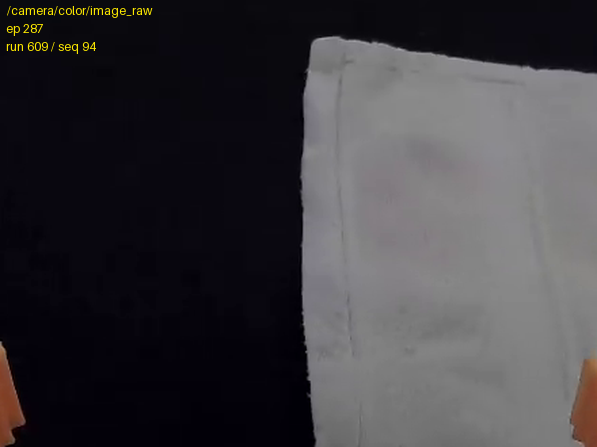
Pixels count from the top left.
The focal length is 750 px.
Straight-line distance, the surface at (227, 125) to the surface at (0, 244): 9 cm.
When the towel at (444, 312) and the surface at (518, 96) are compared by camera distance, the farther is the surface at (518, 96).
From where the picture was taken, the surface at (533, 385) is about 22 cm away.
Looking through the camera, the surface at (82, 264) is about 23 cm away.
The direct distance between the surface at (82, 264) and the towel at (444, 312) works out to 12 cm.
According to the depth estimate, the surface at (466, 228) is 25 cm from the camera.
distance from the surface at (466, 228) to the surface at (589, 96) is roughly 9 cm
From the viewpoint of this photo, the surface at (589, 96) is 29 cm away.
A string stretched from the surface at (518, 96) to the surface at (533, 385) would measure 12 cm.
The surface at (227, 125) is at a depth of 26 cm.
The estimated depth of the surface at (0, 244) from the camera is 23 cm.
